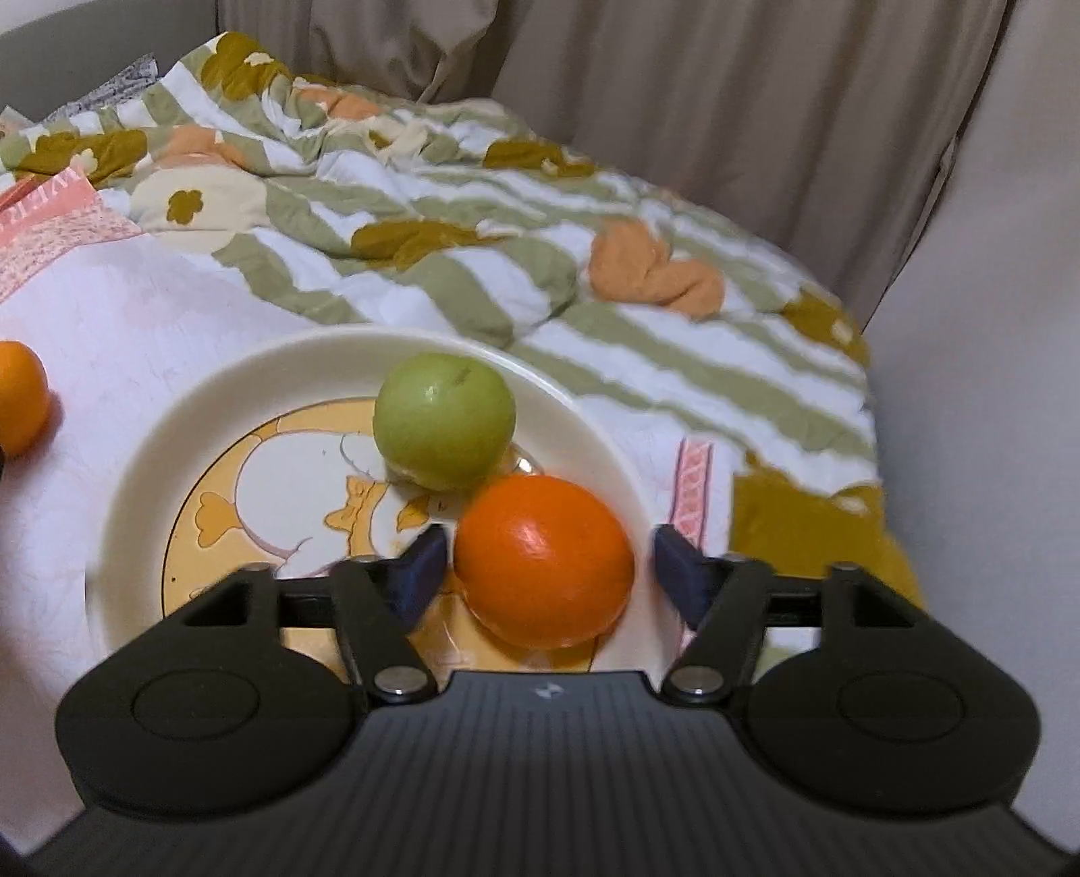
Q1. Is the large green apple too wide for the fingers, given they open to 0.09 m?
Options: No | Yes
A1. No

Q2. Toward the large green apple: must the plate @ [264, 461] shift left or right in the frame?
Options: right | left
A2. right

